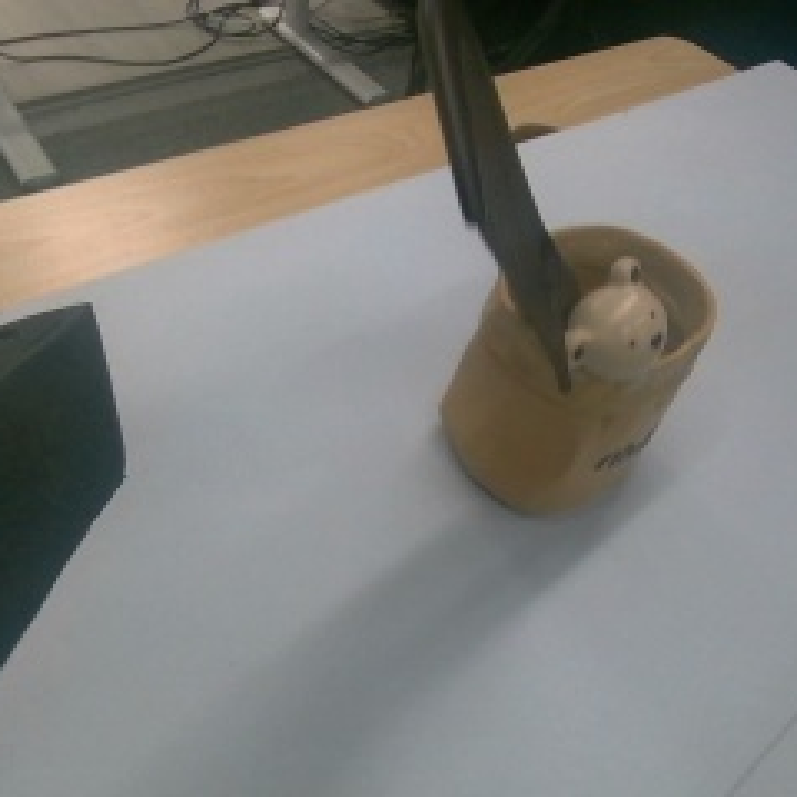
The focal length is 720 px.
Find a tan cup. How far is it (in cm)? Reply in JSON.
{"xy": [549, 443], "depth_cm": 23.8}
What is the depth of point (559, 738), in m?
0.220
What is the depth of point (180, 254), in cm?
33.1
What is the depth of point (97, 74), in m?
1.582
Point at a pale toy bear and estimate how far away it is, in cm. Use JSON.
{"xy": [616, 333], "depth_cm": 19.5}
